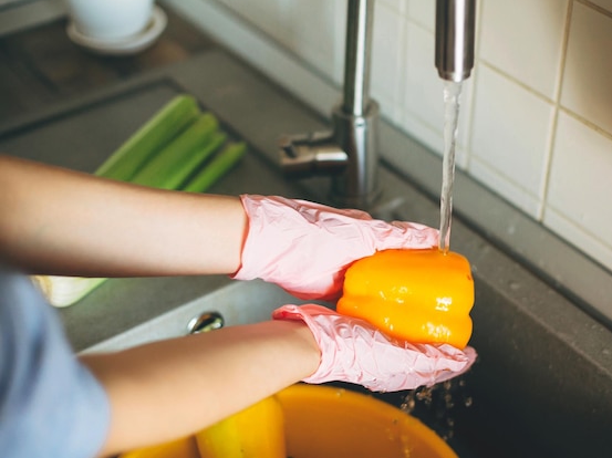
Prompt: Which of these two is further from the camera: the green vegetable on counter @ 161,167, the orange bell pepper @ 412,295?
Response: green vegetable on counter

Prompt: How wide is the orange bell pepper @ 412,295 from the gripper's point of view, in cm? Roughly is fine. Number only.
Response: 8

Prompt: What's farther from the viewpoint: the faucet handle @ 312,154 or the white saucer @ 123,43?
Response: white saucer

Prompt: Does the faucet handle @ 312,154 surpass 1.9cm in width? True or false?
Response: true

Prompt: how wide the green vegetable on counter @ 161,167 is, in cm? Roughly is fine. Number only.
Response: 9

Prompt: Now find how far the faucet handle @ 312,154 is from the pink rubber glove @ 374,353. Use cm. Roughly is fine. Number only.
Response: 26

